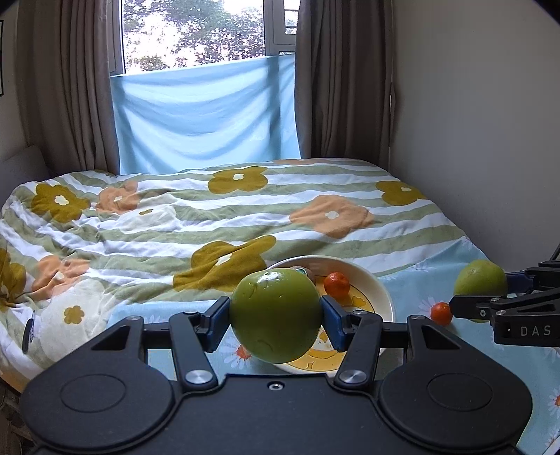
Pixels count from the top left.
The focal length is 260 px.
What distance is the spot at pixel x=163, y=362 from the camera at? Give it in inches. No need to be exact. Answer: It's about 11 inches away.
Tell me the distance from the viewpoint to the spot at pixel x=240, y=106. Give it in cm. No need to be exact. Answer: 138 centimetres.
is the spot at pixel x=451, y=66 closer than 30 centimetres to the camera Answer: No.
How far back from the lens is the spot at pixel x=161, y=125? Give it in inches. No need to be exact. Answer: The spot at pixel x=161, y=125 sits about 53 inches away.
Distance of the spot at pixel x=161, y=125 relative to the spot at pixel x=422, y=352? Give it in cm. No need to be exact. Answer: roughly 165 centimetres
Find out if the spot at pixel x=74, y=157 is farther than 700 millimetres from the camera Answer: Yes.
